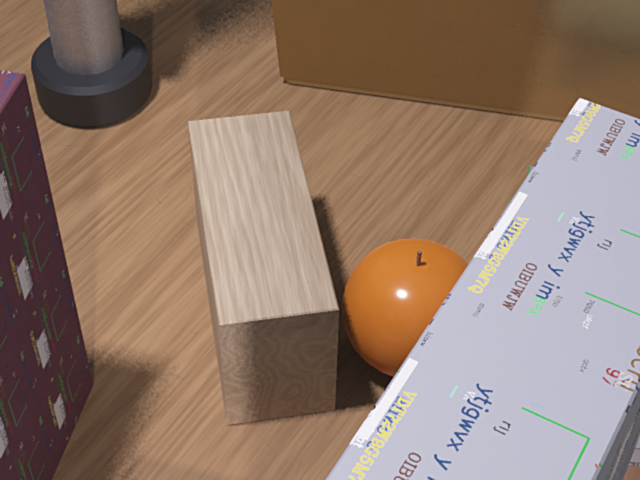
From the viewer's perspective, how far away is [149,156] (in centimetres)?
76.3

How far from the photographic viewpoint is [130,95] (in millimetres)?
774

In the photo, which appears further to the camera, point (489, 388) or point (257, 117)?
point (257, 117)

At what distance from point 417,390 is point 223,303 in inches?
11.81

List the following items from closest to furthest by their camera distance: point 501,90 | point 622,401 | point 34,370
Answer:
point 622,401 < point 34,370 < point 501,90

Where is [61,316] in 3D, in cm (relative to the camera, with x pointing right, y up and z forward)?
(-12.8, -3.8, 56.4)

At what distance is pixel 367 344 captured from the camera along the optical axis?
60.3 cm

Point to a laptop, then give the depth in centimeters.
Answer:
[467,51], 74.5 centimeters

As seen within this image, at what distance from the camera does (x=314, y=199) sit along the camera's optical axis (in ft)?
2.417

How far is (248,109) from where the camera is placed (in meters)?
0.798

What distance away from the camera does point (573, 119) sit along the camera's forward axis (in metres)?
0.339

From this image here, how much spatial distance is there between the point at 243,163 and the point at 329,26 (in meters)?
0.161

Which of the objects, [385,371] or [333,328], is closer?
[333,328]

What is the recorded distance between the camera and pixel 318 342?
57.7 centimetres

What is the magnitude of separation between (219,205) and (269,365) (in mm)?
91

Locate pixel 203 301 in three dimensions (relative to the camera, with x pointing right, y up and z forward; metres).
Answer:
(-0.069, -0.037, 0.676)

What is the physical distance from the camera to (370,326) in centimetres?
59.7

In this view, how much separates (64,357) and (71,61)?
25.8cm
